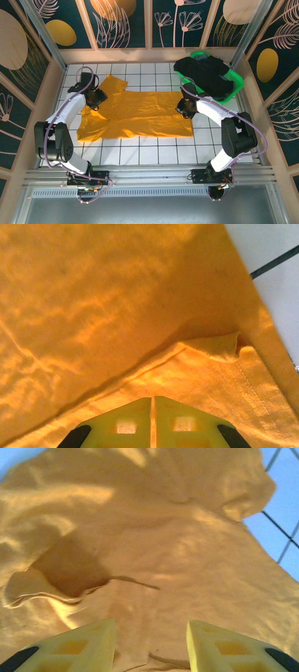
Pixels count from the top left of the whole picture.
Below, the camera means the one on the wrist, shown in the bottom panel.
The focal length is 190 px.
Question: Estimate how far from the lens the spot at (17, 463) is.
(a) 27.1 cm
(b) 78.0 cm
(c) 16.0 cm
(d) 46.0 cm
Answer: c

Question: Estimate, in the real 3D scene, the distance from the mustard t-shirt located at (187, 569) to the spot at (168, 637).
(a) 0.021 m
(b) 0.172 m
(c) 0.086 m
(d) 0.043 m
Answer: c

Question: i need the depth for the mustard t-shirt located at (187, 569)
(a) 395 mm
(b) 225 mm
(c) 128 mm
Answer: b

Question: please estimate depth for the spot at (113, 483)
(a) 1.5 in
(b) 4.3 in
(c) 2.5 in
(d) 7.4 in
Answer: d

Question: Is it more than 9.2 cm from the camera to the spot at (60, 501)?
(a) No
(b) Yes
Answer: b

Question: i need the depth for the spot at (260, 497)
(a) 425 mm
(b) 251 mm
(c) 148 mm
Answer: b

